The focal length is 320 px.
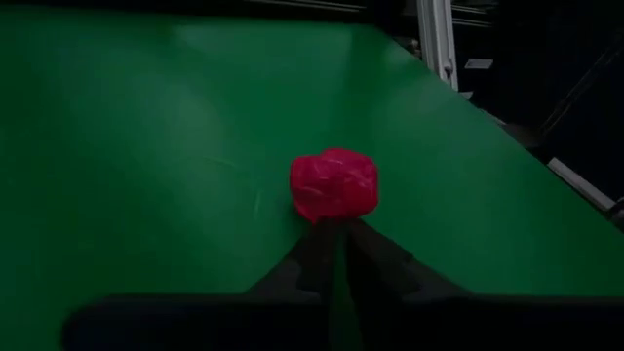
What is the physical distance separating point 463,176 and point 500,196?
0.065 ft

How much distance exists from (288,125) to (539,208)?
0.439 feet

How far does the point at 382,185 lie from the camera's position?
14.6 centimetres

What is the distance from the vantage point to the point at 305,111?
0.581 feet

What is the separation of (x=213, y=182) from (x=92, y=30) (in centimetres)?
15.0

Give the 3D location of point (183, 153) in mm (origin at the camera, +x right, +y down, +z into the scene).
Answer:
(-56, -11, 135)

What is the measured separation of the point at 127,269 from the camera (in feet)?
0.32

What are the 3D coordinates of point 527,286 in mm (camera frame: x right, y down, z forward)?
(83, 42, 122)

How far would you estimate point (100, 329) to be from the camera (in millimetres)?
36

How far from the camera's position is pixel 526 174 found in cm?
17.6

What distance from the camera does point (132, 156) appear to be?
128mm

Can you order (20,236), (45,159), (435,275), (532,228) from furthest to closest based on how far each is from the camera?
(532,228)
(45,159)
(20,236)
(435,275)

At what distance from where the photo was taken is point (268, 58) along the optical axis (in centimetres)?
21.3

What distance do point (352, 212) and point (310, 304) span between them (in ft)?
0.23

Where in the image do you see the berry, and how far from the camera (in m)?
(333,184), 0.101 m

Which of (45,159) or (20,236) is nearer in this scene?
(20,236)

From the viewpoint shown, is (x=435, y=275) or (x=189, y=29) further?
(x=189, y=29)

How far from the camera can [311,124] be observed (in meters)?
0.17
